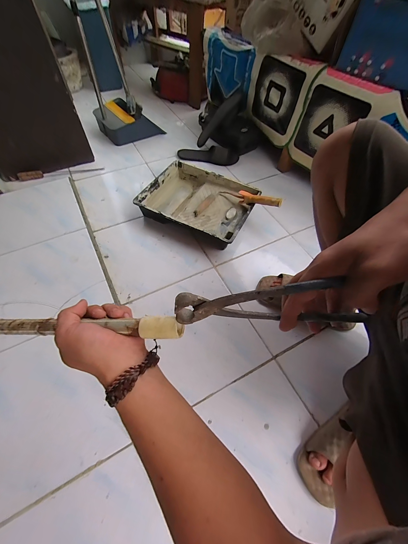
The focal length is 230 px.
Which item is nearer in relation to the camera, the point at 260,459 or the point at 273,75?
the point at 260,459

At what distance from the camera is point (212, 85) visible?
1055mm

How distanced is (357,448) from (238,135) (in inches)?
44.22

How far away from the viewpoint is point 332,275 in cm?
20.9

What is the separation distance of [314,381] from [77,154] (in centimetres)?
113.9

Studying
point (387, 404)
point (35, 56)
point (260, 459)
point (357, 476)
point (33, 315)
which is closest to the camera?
point (357, 476)

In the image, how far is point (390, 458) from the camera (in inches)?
8.35

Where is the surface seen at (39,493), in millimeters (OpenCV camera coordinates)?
(-280, 379, 388)

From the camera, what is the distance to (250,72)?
867mm

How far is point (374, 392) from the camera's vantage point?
10.86 inches

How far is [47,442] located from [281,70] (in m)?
1.216

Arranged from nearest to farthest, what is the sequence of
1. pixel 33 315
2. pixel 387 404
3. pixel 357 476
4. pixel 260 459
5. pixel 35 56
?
pixel 357 476 → pixel 387 404 → pixel 260 459 → pixel 33 315 → pixel 35 56

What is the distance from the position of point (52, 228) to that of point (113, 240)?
0.654 ft

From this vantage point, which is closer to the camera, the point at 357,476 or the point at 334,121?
the point at 357,476

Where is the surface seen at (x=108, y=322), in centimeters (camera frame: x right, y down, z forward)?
(-10.6, 5.6, 25.3)

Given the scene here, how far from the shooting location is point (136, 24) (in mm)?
1318

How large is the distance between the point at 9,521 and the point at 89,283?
44.8 cm

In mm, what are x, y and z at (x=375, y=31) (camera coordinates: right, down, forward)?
(462, -646, 612)

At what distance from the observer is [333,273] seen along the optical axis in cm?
20.8

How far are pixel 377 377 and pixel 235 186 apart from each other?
711 mm

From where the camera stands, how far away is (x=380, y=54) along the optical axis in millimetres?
643

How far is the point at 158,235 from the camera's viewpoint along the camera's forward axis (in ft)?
2.456

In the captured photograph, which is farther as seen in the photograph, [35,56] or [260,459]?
[35,56]
